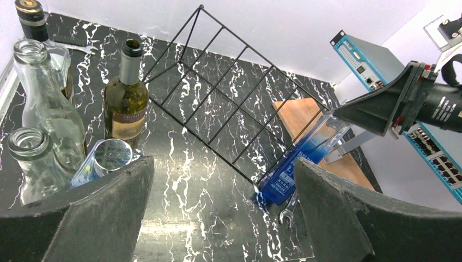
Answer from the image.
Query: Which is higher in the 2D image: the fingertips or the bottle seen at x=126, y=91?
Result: The bottle seen at x=126, y=91.
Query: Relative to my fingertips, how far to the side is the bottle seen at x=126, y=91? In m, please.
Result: Left 0.163m.
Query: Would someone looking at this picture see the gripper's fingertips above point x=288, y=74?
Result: No.
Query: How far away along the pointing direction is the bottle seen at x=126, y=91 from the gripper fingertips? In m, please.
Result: 0.218m.
